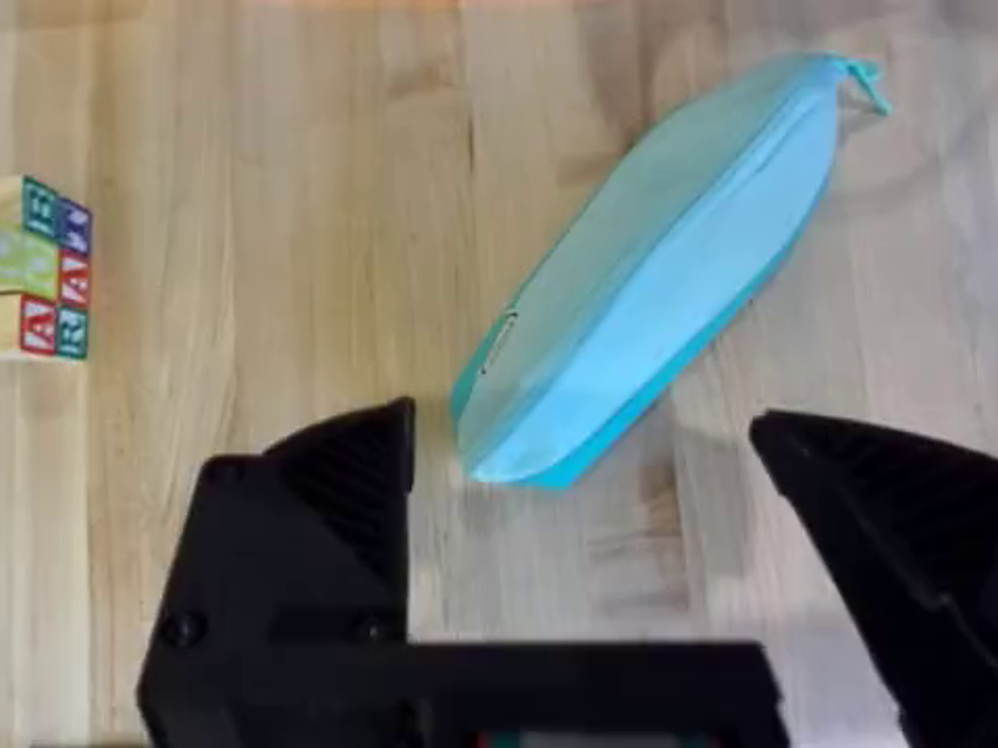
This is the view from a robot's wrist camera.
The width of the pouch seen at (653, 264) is 3.4 inches.
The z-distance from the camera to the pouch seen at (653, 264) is 11.5 inches.
